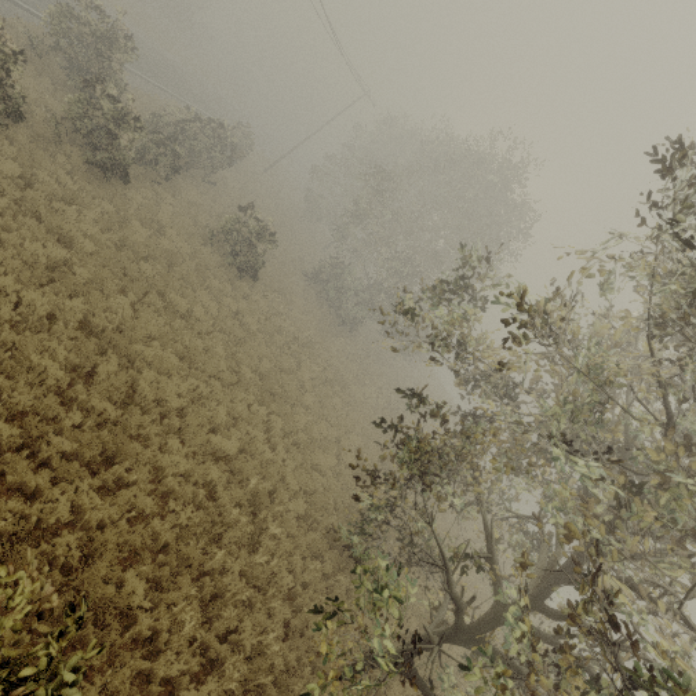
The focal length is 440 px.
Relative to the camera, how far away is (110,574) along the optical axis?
285 inches

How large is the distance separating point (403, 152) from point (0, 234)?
3271 cm

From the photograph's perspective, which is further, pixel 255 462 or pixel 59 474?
pixel 255 462

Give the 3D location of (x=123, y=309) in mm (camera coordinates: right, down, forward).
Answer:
(-6186, -1029, 12281)

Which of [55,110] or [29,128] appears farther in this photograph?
[55,110]

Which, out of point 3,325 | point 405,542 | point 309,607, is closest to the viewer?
point 3,325

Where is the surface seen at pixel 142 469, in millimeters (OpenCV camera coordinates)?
(-4153, 2471, 8839)

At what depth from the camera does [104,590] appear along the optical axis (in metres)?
6.47

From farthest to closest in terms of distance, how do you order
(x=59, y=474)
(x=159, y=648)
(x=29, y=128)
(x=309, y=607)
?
(x=29, y=128)
(x=309, y=607)
(x=59, y=474)
(x=159, y=648)

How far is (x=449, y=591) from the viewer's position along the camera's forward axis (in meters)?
7.67

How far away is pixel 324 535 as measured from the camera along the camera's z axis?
12.3 metres

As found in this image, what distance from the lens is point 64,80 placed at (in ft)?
61.5

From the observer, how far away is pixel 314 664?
9.13m

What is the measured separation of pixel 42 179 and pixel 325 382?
12656 mm

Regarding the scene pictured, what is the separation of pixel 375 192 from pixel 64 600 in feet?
82.3

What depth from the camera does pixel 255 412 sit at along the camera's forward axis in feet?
43.2

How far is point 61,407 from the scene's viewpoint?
27.4 ft

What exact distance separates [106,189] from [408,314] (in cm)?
1185

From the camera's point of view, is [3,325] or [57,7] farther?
[57,7]

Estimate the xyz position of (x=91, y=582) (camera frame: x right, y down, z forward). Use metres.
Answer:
(-3.77, 3.46, 6.35)
